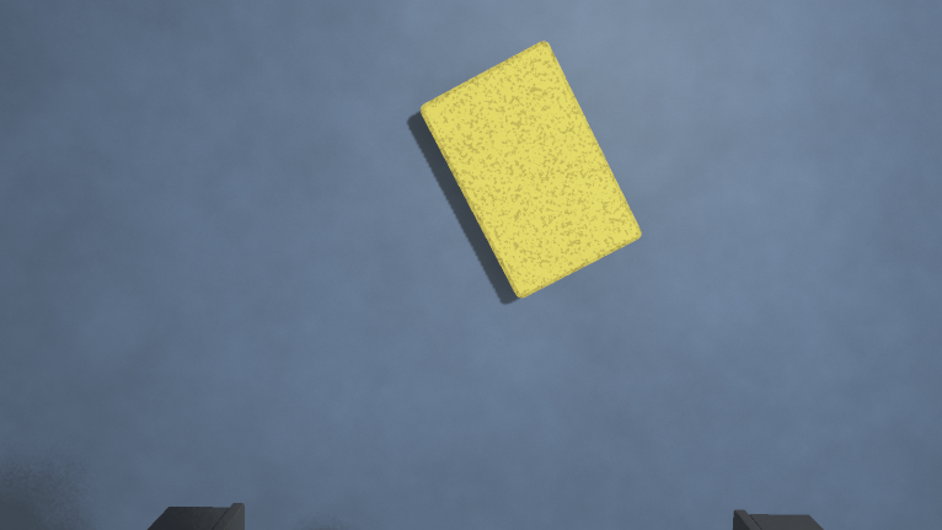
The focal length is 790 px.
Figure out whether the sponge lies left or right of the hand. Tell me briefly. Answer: Right!
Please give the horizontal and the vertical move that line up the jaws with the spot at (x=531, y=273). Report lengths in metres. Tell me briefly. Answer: About 0.025 m right and 0.009 m up.
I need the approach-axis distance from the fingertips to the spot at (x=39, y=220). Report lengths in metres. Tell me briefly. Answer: Around 0.299 m forward.
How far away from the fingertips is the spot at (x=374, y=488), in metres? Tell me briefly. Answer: About 0.330 m.
